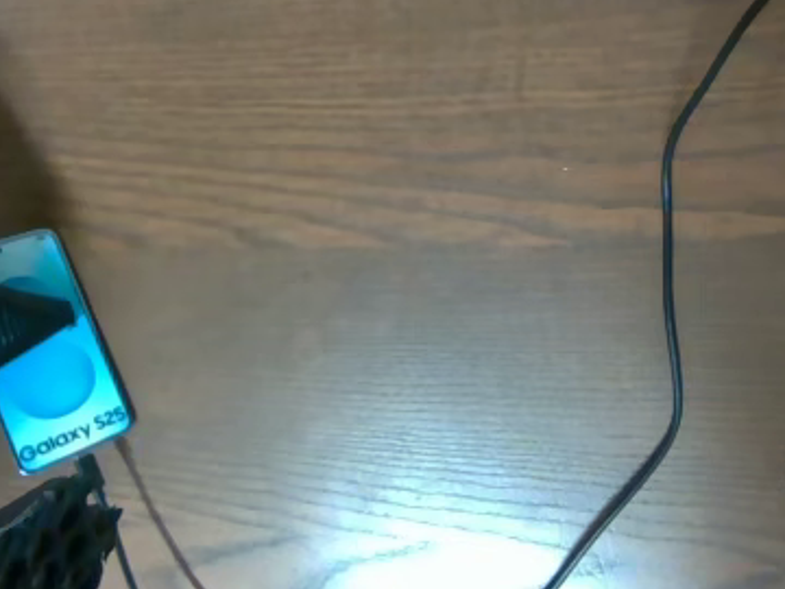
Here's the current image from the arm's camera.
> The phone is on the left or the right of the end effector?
left
